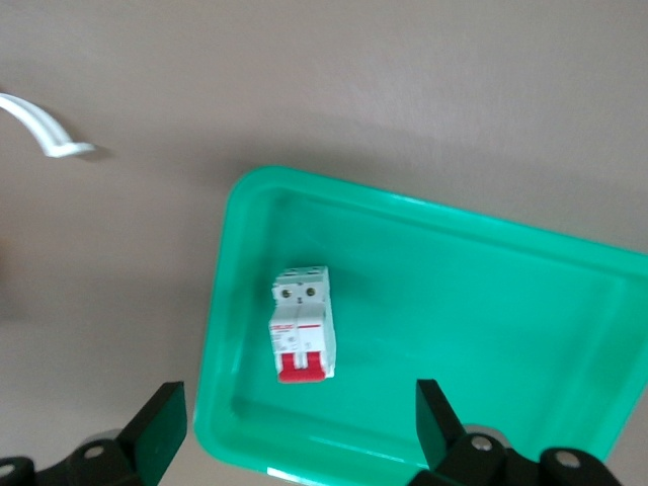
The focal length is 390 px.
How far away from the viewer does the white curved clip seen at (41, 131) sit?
28.4 cm.
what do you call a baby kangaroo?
a joey
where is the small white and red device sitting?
in the green tray
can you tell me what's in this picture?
a white circuit breaker with a red switch lies in a green tray on a plain greyish surface, with a curved white piece off to the left and black gripper fingers at the bottom edge.
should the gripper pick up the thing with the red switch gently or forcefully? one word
gently
